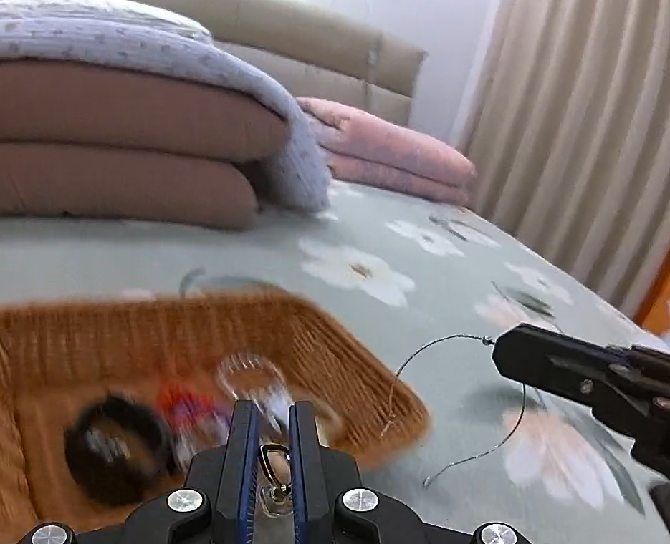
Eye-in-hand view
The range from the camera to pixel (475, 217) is 1536mm.
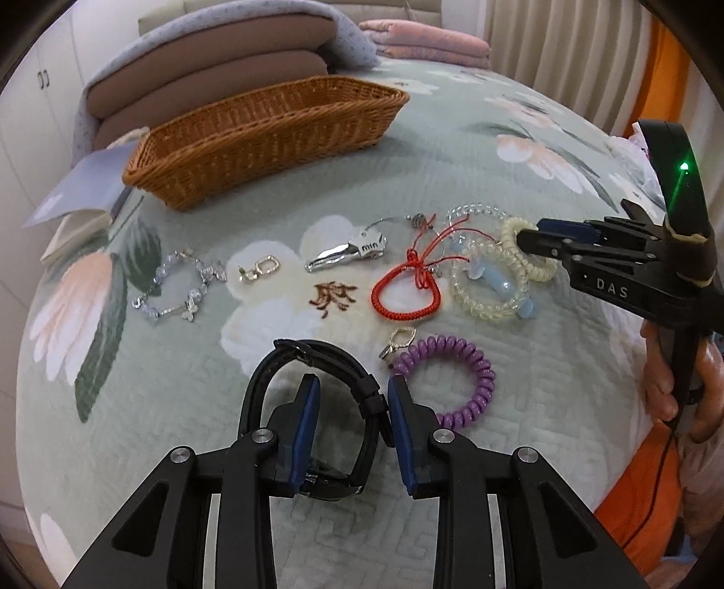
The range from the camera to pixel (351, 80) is 275mm.
